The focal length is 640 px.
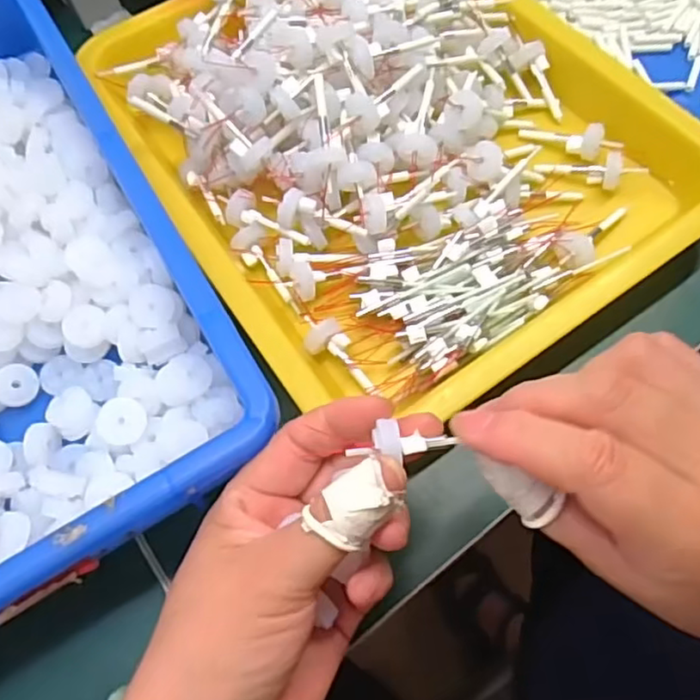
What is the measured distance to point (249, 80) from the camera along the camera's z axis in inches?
12.96

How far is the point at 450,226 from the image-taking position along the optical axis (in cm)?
34.3

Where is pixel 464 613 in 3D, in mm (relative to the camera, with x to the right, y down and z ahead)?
(153, 348, 852)

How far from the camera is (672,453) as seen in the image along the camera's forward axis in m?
0.188

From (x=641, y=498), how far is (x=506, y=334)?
0.435ft

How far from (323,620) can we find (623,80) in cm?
33.0

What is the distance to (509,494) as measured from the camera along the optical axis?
0.221 meters

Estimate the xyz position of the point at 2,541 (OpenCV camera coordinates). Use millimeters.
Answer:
(-145, 80, 274)

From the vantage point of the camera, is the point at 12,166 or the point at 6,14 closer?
the point at 12,166

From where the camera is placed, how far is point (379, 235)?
33.1cm

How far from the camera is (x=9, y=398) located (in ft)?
1.057

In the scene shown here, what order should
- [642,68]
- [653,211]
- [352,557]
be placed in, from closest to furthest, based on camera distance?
[352,557] → [653,211] → [642,68]

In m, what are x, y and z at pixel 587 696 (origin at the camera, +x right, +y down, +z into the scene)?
(0.187, 0.273, 0.505)

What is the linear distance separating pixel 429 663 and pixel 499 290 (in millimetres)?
814

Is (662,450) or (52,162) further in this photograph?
(52,162)

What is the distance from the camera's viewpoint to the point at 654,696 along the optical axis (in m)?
0.477

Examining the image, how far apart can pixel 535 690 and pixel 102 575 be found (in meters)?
0.390

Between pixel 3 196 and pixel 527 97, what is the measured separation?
30.2 centimetres

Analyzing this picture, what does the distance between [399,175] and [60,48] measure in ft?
0.661

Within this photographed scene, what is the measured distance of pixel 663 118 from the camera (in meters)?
0.347

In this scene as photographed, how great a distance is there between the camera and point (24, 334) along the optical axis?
0.323m

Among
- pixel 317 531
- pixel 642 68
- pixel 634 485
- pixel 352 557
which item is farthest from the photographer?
pixel 642 68
